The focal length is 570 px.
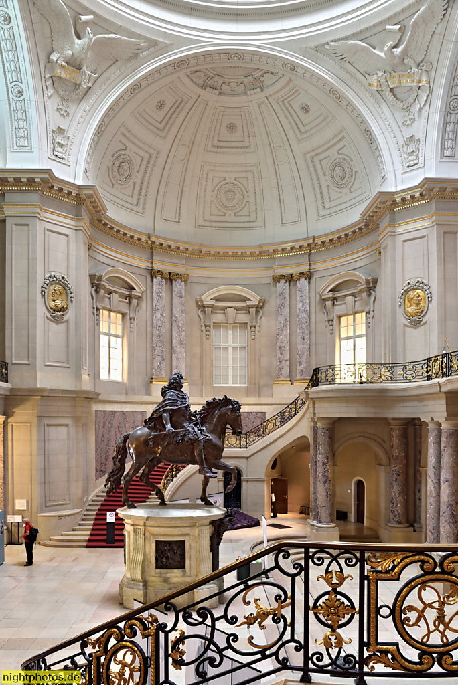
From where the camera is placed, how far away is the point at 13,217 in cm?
1698

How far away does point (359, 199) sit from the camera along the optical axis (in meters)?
22.0

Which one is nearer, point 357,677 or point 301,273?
point 357,677

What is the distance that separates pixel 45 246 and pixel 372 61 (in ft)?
40.3

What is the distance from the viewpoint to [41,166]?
17.6 m

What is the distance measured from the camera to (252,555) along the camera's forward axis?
12.2 ft

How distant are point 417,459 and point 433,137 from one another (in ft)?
33.4

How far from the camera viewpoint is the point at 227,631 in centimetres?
904

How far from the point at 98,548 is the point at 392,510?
8.50 metres

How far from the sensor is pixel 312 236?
77.6 ft

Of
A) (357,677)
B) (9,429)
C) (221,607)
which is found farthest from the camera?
(9,429)

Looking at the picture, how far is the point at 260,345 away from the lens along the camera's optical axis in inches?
968

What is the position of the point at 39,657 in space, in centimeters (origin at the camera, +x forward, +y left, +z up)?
(507, 169, -282)

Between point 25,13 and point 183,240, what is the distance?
10.4m

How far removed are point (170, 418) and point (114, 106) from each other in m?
12.9

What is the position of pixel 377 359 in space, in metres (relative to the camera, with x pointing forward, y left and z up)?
(20.33, -5.35, -0.61)

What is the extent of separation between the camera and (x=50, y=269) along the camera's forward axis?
17.5 meters

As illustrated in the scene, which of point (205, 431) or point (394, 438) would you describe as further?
point (394, 438)

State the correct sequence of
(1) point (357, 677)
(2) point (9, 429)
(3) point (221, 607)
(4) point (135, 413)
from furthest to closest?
(4) point (135, 413) > (2) point (9, 429) > (3) point (221, 607) > (1) point (357, 677)

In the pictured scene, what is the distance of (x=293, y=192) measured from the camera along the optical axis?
24328 mm

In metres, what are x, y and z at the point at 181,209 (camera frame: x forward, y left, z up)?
(24.56, 2.08, 5.80)

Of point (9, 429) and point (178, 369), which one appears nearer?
point (9, 429)

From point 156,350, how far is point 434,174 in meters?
12.3
